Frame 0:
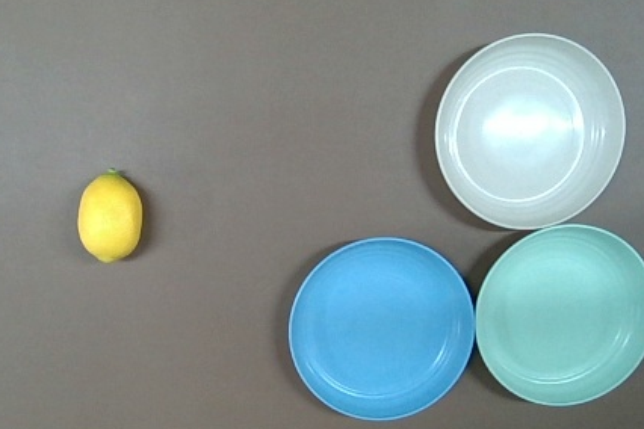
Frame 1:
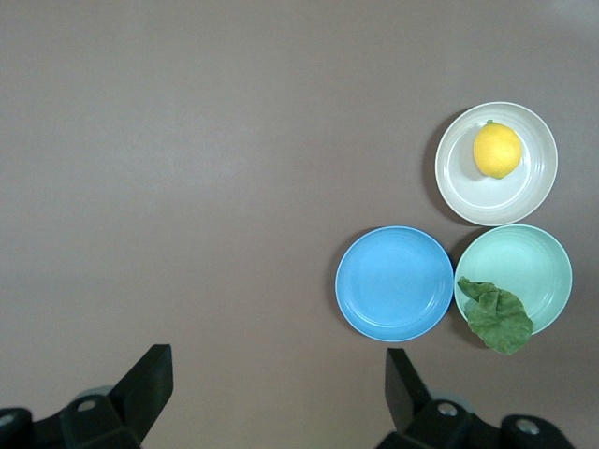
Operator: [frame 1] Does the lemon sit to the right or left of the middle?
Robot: right
